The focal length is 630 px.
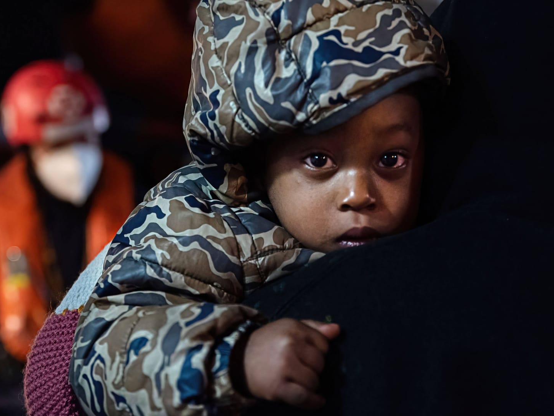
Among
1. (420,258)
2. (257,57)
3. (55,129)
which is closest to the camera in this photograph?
(420,258)

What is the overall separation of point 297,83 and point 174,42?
2168 millimetres

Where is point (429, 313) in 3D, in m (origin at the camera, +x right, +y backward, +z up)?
(0.12, -0.51, -0.08)

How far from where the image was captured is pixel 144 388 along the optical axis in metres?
0.55

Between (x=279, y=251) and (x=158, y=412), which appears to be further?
(x=279, y=251)

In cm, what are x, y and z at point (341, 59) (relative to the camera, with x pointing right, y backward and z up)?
(6, -63, 15)

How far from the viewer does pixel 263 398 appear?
54 cm

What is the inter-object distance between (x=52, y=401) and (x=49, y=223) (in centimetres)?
197

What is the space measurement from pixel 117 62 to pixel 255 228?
83.0 inches

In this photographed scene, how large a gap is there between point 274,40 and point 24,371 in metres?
0.51

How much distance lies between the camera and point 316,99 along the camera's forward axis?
64 centimetres

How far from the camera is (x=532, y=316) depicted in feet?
1.66

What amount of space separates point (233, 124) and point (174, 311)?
210 mm

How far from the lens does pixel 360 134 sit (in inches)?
27.3

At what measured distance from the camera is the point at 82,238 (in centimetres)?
256

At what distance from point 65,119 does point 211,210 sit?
1.97 m

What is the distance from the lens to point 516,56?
64 cm

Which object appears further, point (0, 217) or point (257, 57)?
point (0, 217)

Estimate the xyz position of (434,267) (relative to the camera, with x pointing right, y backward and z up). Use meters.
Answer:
(0.13, -0.53, -0.05)

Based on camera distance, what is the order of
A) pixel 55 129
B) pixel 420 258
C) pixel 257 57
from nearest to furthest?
pixel 420 258
pixel 257 57
pixel 55 129

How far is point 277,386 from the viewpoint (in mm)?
514

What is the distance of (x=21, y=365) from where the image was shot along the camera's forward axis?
2501 millimetres
